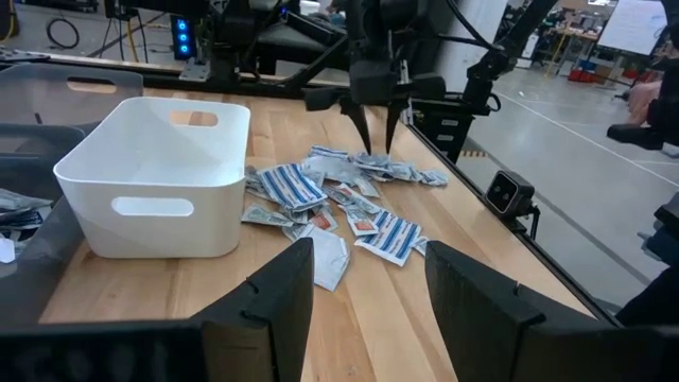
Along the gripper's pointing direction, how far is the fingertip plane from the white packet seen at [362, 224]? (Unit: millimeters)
264 millimeters
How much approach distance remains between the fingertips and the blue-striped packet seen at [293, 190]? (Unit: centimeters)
29.2 centimeters
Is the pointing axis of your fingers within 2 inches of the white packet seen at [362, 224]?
No
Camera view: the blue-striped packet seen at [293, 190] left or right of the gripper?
Left
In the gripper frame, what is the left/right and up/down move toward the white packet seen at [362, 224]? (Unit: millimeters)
Right by 11 millimeters, down by 112 millimeters
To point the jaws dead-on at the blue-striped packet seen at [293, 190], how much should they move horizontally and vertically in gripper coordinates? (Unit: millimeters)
Left by 70 millimeters, down by 81 millimeters
